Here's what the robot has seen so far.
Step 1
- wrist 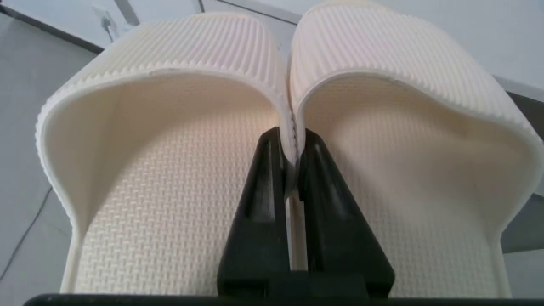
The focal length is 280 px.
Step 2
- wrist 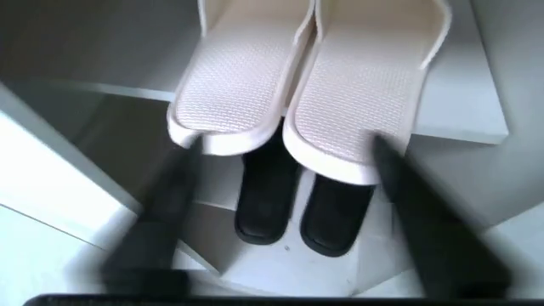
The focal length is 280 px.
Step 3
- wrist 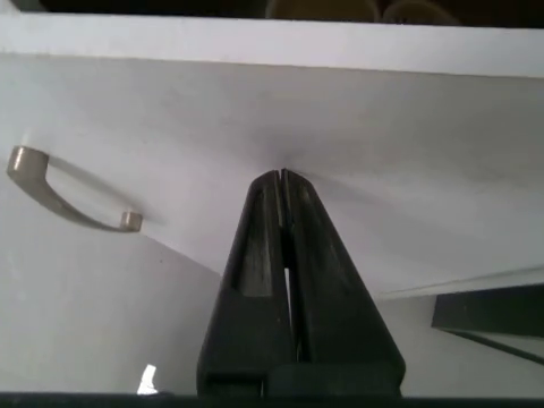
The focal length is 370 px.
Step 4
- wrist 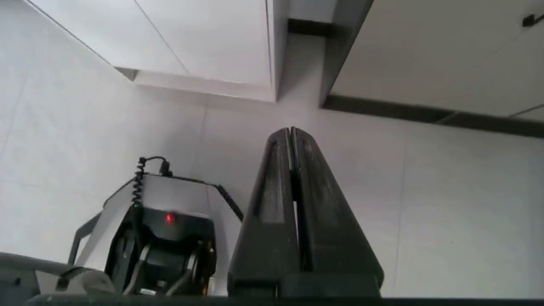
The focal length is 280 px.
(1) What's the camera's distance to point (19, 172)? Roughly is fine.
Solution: 1120 millimeters
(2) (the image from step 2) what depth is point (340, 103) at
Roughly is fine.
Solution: 179 millimeters
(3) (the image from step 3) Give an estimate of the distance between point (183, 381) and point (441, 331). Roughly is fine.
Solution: 659 millimeters
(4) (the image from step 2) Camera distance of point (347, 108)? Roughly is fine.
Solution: 176 millimeters
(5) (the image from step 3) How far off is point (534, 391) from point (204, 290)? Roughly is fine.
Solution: 821 millimeters
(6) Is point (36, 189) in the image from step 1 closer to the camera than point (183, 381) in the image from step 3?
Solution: no
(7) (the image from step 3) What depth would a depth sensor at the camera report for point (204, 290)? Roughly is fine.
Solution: 997 millimeters
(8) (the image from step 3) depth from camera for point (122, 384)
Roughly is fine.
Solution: 941 millimeters
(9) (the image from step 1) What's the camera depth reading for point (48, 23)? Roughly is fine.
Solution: 865 millimeters
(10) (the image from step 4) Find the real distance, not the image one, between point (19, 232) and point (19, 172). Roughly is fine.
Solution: 237 millimeters
